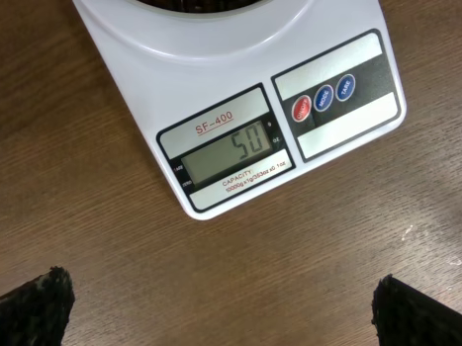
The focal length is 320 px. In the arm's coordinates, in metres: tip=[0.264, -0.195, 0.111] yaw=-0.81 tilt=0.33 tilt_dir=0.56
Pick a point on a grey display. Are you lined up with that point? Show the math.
Grey display: pixel (242, 146)
Where the gripper would land: (216, 211)
Error right in the image: about 0.015 m
Error up in the image: about 0.039 m
Image right, in the arm's axes = (cos(yaw), sin(yaw)) = (cos(-0.81), sin(-0.81)) = (0.689, -0.724)
Image up, in the arm's axes = (-sin(yaw), cos(yaw)) = (0.724, 0.689)
Move = error right * image right + error up * image up = 0.015 * (0.689, -0.724) + 0.039 * (0.724, 0.689) = (0.039, 0.016) m
New position = tip + move = (0.264, -0.195) + (0.039, 0.016) = (0.303, -0.179) m
Distance to move = sqrt(0.039^2 + 0.016^2) = 0.042 m
Lined up (within 0.02 m)? 0.042 >= 0.02, so no
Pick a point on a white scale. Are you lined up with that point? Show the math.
White scale: pixel (260, 85)
Where the gripper would land: (216, 211)
Error right in the image: about 0.024 m
Error up in the image: about 0.075 m
Image right, in the arm's axes = (cos(yaw), sin(yaw)) = (cos(-0.81), sin(-0.81)) = (0.689, -0.724)
Image up, in the arm's axes = (-sin(yaw), cos(yaw)) = (0.724, 0.689)
Move = error right * image right + error up * image up = 0.024 * (0.689, -0.724) + 0.075 * (0.724, 0.689) = (0.071, 0.034) m
New position = tip + move = (0.264, -0.195) + (0.071, 0.034) = (0.335, -0.161) m
Distance to move = sqrt(0.071^2 + 0.034^2) = 0.079 m
Lined up (within 0.02 m)? 0.079 >= 0.02, so no
